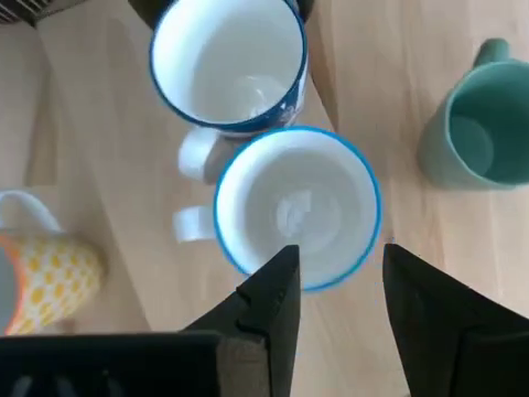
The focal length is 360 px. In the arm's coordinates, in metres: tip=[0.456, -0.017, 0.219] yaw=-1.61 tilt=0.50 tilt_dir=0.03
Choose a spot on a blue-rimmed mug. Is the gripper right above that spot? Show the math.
Blue-rimmed mug: at (299, 210)
Going straight down, the gripper lands at: (336, 256)
Gap right in the picture ≈ -0.020 m
Gap up in the picture ≈ 0.023 m
Picture right, in the arm's axes = (cos(yaw), sin(yaw)) = (cos(-1.61), sin(-1.61)) = (-0.039, -0.999)
Picture up, in the arm's axes = (-sin(yaw), cos(yaw)) = (0.999, -0.039)
Move = gap right × picture right + gap up × picture up = -0.020 × (-0.039, -0.999) + 0.023 × (0.999, -0.039) = (0.024, 0.019) m
Target = tip + move = (0.456, -0.017) + (0.024, 0.019) = (0.480, 0.002) m
Distance to move = √(0.024² + 0.019²) = 0.031 m
Lined up (within 0.02 m)? 0.031 ≥ 0.02, so no
